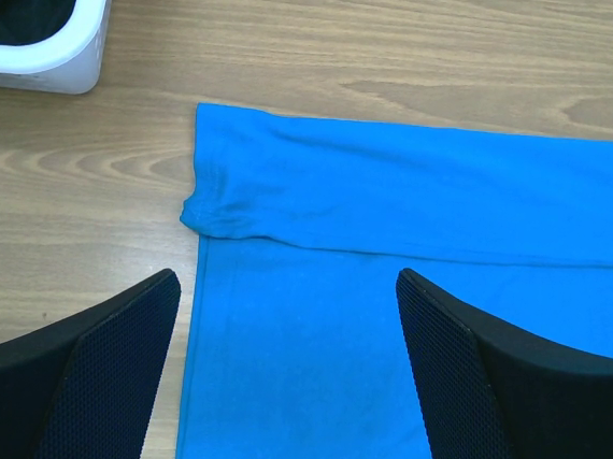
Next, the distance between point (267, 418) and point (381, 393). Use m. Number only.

0.081

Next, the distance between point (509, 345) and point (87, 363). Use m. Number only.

0.085

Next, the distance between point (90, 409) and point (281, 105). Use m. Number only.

0.270

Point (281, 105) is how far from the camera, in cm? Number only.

32.2

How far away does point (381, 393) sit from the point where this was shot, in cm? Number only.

29.7

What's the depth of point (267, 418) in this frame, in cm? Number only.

28.4

